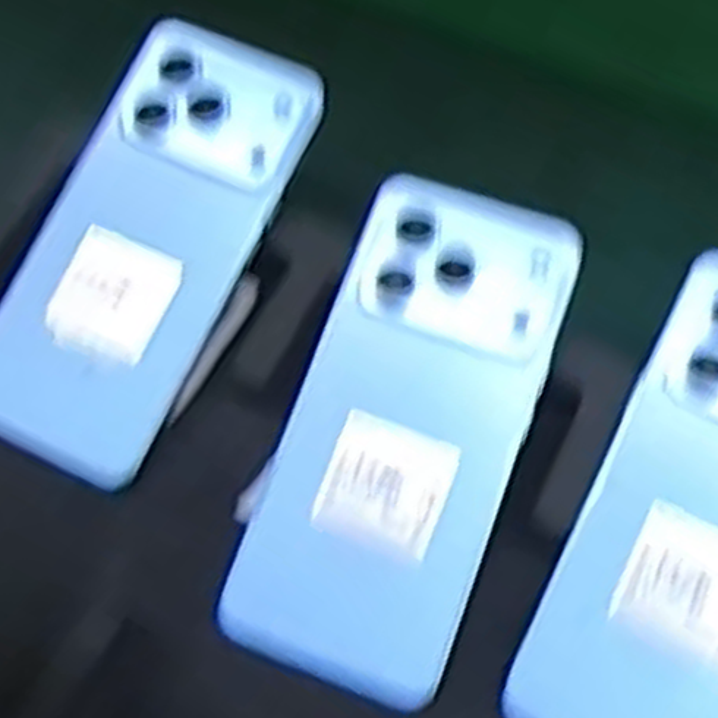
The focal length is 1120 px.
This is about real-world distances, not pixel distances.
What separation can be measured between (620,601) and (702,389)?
73mm

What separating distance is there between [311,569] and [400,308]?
0.092 metres

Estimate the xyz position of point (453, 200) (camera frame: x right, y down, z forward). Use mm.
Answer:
(33, -56, 391)

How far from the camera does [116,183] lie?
41.0 cm

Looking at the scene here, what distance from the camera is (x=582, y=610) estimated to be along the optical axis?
35.6cm

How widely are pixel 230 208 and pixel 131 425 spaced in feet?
0.276

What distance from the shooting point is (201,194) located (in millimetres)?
406

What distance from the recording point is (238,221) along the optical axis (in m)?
0.402

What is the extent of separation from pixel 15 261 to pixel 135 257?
0.147ft

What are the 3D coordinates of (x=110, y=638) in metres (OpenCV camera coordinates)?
(-0.076, 0.085, 0.355)

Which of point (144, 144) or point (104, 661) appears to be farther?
point (144, 144)

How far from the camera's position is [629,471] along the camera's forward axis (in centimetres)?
36.2

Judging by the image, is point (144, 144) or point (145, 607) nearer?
point (145, 607)

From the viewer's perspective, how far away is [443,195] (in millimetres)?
393

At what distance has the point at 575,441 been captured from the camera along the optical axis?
0.369m

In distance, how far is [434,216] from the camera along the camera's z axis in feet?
1.278

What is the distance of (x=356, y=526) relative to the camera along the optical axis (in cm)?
36.9

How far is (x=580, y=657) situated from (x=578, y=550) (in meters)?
0.032

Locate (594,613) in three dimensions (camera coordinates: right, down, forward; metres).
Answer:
(0.074, 0.079, 0.355)

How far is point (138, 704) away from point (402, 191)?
0.191 meters

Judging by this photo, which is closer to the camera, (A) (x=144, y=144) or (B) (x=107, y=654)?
(B) (x=107, y=654)
